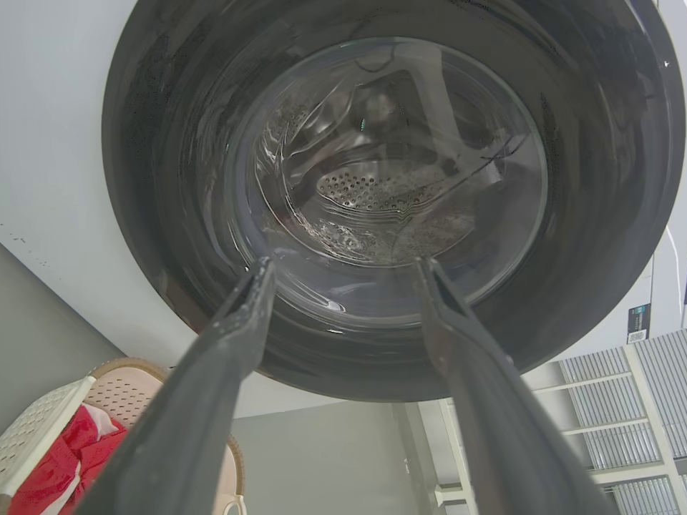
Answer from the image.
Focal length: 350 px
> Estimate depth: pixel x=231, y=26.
24.2 centimeters
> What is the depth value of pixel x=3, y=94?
32.3 centimeters
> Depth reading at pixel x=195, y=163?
32.0 centimeters
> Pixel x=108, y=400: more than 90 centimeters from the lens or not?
No
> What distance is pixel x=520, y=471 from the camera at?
5.5 centimeters
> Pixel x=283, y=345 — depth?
42.8 centimeters
